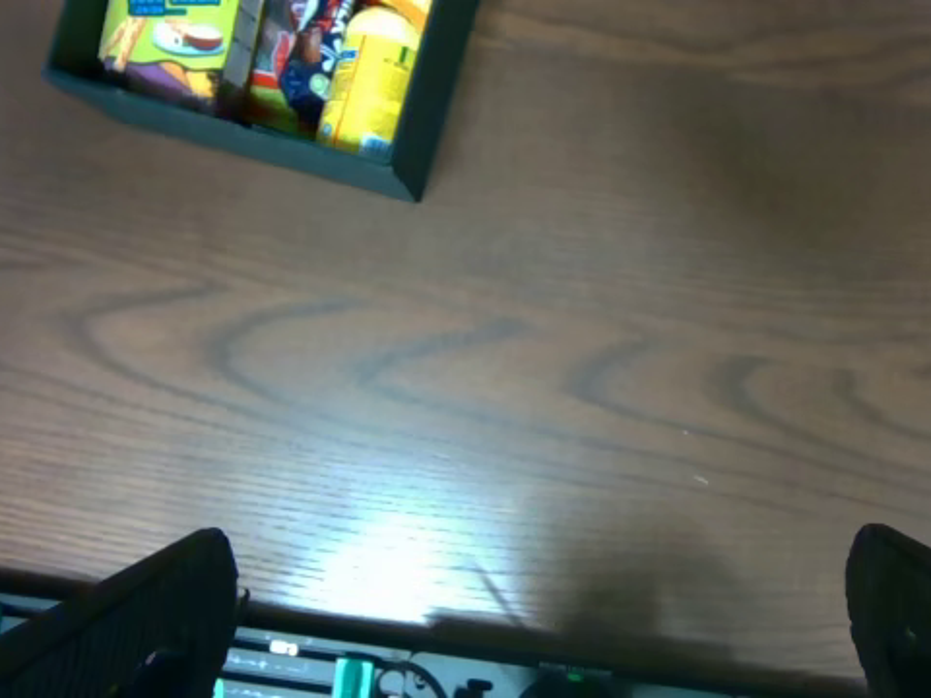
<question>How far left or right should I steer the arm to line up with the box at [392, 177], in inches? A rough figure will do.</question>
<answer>3in to the left.</answer>
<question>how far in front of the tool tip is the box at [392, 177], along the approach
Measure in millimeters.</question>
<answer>289mm.</answer>
